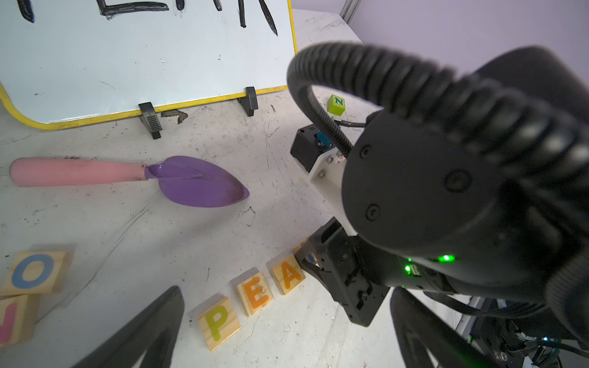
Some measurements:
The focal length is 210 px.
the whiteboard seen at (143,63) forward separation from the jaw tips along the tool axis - 8.2 in.
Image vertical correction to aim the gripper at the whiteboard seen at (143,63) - Up.
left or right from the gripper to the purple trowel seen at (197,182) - Left.
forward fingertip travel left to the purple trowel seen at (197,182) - 5.6 in.
